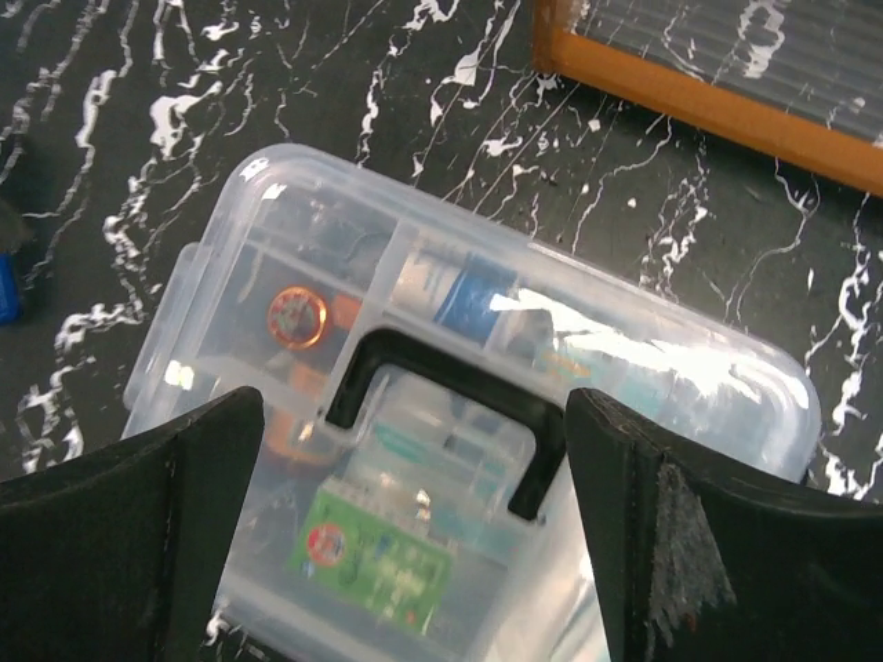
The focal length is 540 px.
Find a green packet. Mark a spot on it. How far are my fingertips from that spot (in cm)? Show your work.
Where the fingertips would meet: pixel (412, 397), depth: about 14.9 cm
Green packet: pixel (375, 557), depth: about 19.2 cm
Ahead = object depth - fingertip depth = 19.2 - 14.9 = 4.3 cm
Right of the fingertips: about -1.6 cm
Down from the fingertips: about 6.2 cm
Distance = sqrt(ahead^2 + right^2 + down^2) = sqrt(4.3^2 + (-1.6)^2 + 6.2^2) = 7.7 cm
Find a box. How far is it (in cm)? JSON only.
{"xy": [415, 341], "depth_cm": 18.2}
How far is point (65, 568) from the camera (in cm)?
6.8
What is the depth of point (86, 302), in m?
0.346
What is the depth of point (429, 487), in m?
0.185
